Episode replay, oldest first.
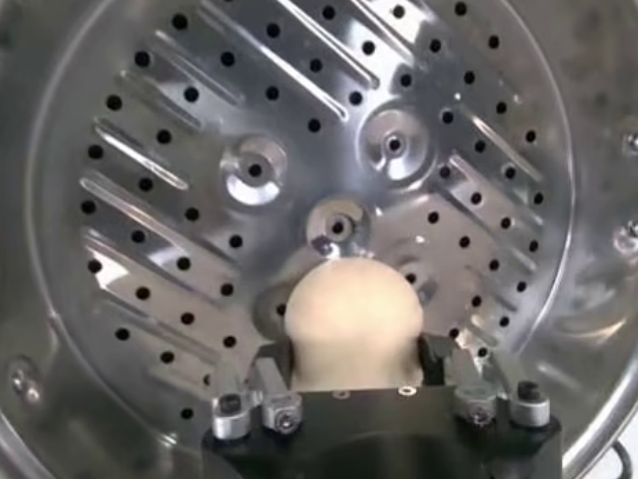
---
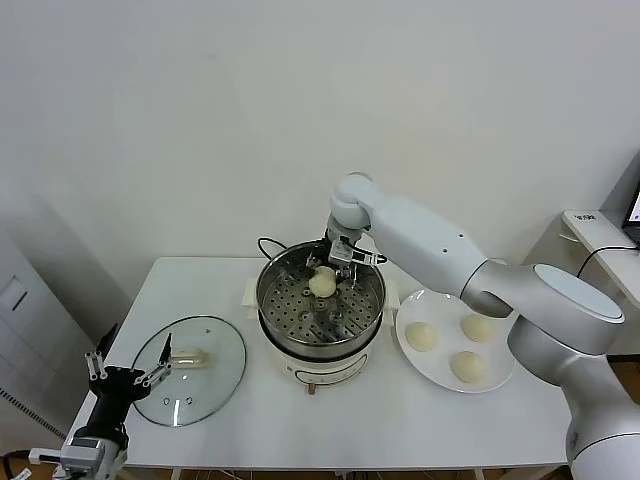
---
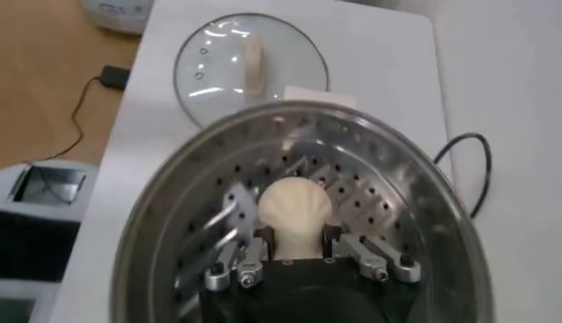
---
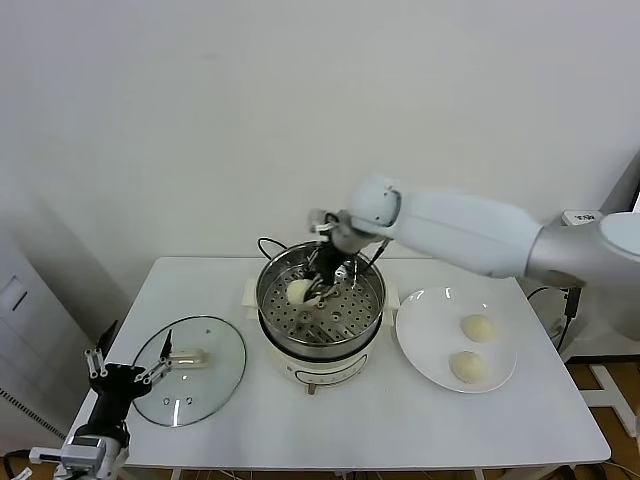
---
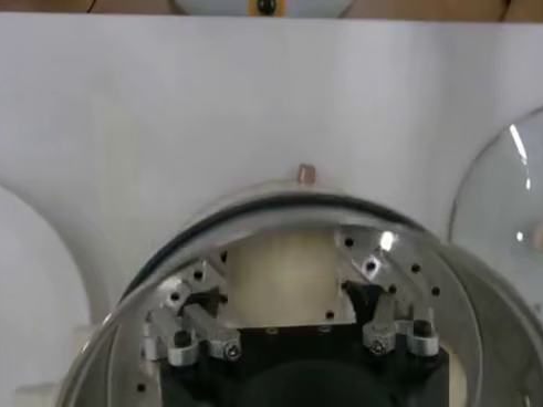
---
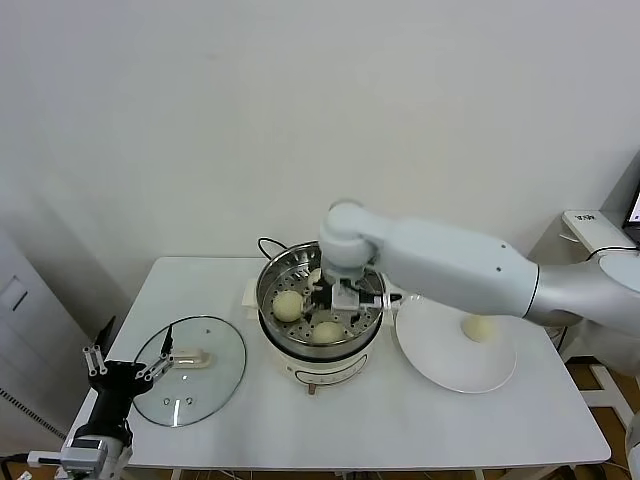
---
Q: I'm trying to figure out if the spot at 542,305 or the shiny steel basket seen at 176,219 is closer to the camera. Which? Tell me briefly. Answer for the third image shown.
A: The shiny steel basket seen at 176,219, by the look of it.
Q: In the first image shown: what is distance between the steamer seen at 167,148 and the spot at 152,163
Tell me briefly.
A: Straight line: 10 mm.
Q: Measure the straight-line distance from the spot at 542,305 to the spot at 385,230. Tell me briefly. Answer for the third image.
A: ~235 mm
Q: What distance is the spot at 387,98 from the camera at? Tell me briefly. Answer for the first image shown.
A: Its depth is about 229 mm.
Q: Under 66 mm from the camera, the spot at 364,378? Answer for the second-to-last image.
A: no
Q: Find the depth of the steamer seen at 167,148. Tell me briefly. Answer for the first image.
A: Its depth is about 213 mm.
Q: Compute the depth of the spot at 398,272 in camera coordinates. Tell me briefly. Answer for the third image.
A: It's 149 mm away.
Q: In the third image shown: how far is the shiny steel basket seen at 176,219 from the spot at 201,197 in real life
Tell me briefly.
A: Close to 31 mm.
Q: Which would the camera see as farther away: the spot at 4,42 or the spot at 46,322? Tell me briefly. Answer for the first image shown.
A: That would be the spot at 46,322.
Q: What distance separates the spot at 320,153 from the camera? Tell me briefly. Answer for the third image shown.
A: Roughly 313 mm from the viewpoint.
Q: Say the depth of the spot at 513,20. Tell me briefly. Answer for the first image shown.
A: About 226 mm from the camera.
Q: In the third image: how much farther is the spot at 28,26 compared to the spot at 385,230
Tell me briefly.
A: Approximately 1094 mm.
